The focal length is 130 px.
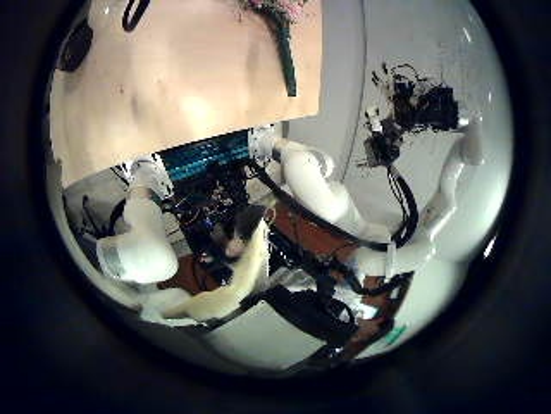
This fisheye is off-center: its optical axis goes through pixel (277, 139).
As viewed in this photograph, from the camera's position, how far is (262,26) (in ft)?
1.160

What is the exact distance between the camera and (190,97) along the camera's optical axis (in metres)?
0.294

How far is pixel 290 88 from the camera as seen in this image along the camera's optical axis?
51.4cm

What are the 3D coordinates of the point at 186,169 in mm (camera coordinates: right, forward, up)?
(-315, 391, -104)

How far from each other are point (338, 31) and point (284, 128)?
118.4 cm

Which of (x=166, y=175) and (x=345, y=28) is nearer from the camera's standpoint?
(x=166, y=175)

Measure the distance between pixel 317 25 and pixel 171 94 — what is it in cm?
73.0

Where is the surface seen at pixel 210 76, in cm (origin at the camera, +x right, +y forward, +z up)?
(-18.3, 31.4, 17.4)

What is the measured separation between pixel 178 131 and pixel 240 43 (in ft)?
1.029

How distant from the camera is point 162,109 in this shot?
25.3cm

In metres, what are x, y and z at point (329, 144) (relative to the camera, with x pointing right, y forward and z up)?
(0.509, 1.215, -0.040)

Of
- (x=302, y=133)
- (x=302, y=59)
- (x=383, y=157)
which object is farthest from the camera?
(x=302, y=133)

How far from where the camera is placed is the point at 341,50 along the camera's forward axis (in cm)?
89.1

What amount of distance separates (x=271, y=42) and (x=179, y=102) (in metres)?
0.362

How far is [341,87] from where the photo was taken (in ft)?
3.259

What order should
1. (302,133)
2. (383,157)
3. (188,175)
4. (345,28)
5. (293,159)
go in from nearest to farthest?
(383,157) → (293,159) → (188,175) → (345,28) → (302,133)

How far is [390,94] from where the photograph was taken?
20.6cm

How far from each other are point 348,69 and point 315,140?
74.0 cm

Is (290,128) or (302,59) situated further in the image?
(290,128)

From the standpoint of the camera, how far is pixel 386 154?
214 millimetres

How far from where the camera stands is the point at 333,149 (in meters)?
1.200

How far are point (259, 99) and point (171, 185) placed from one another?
42.9 centimetres

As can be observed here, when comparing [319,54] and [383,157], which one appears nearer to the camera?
[383,157]
